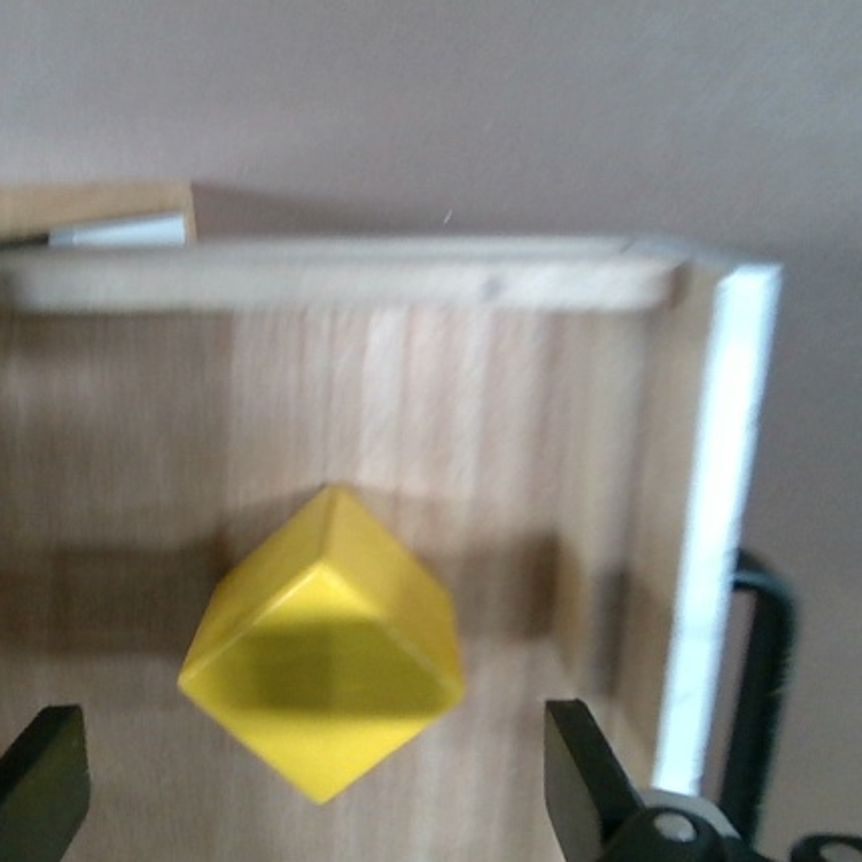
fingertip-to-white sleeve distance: not in view
